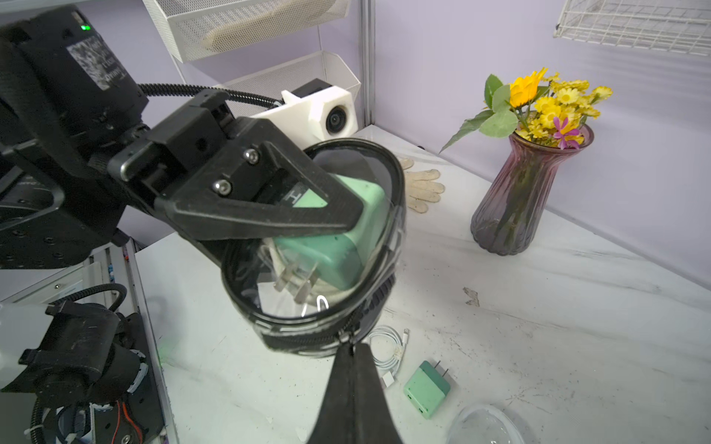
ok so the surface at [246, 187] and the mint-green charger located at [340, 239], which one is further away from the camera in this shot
the surface at [246, 187]
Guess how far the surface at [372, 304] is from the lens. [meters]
about 0.101m
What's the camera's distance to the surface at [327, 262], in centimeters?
about 10.0cm
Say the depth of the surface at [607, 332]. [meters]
about 0.362m
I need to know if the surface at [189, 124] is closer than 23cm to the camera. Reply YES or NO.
YES
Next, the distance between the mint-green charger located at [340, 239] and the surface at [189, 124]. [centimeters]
about 8.7cm
